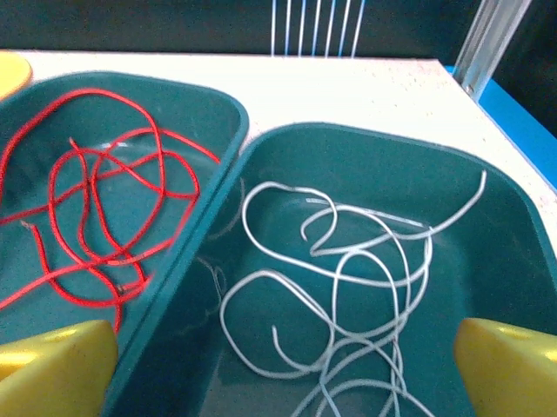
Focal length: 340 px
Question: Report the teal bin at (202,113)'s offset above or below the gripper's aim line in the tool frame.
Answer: 2.5 cm up

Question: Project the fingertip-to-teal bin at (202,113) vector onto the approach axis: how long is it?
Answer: 19.9 cm

